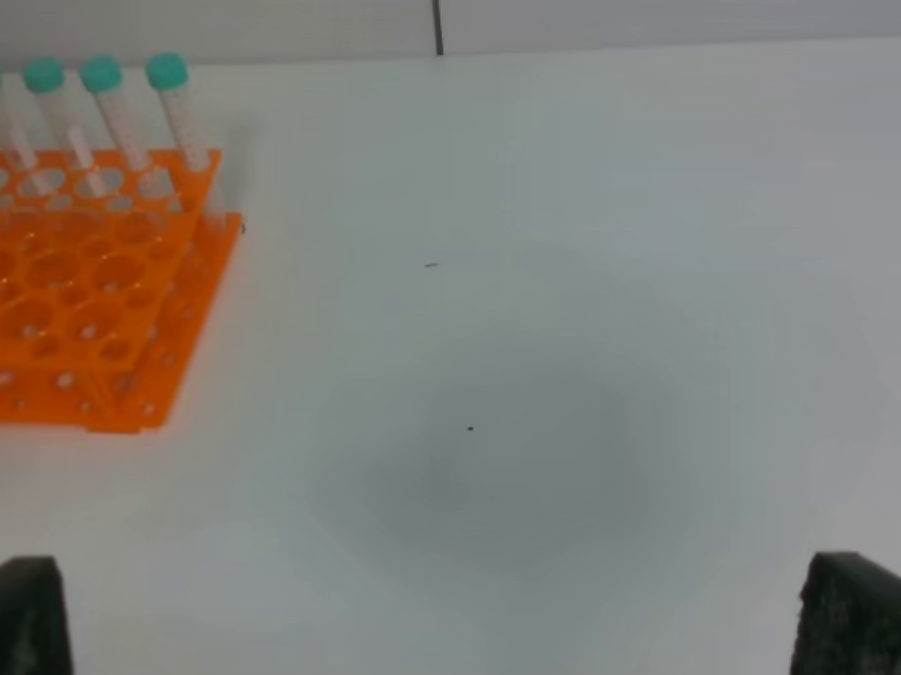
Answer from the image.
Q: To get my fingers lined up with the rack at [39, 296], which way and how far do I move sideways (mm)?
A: About 185mm left.
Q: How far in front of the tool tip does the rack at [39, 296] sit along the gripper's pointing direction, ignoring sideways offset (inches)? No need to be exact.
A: Roughly 14in ahead of the tips.
